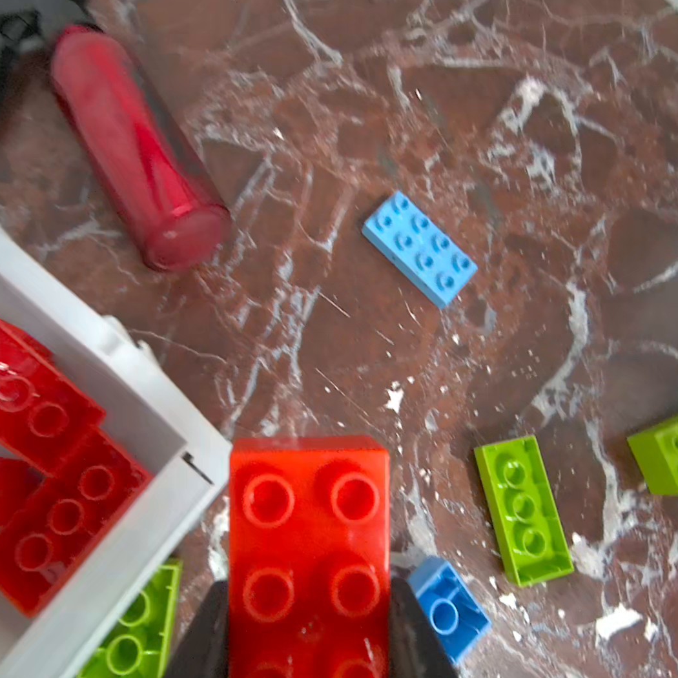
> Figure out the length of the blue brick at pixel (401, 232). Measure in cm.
It comes to about 6 cm.
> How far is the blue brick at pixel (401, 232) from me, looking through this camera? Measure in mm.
It's about 252 mm away.
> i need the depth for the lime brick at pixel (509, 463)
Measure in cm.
Its depth is about 23 cm.
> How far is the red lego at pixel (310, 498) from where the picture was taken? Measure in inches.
The camera is 3 in from the red lego at pixel (310, 498).
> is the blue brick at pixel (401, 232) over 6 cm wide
no
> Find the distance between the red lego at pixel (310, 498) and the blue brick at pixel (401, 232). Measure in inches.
I'd say 8 in.
